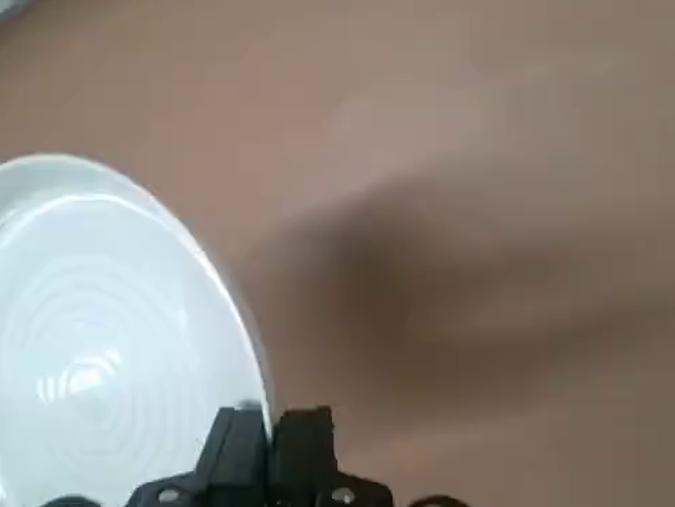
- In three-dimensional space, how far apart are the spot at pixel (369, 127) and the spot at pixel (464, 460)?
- 0.287 m
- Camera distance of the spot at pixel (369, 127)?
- 0.436 m
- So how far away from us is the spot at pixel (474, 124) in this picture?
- 0.412 m
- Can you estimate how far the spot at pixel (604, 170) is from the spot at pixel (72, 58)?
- 0.487 m
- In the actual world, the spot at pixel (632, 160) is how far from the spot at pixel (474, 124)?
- 0.112 m
